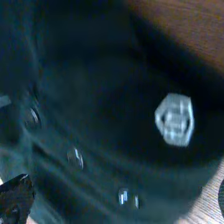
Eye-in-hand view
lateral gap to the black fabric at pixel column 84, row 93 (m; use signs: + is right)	-0.032
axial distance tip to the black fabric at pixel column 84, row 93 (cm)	7.4
